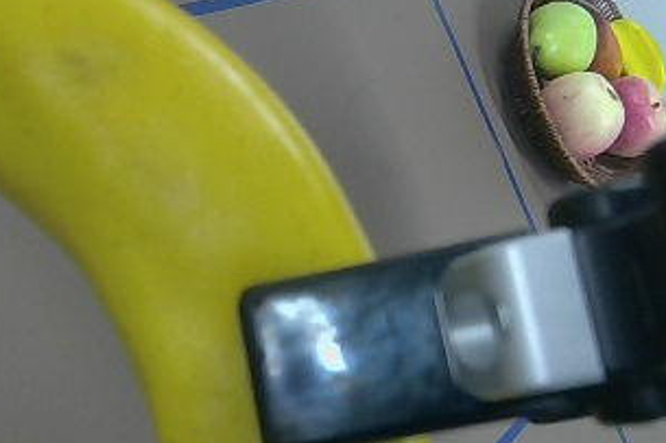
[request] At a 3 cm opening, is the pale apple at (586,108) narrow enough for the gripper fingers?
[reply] No
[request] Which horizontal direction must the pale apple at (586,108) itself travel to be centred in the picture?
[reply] Left
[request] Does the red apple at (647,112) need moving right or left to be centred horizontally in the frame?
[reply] Left
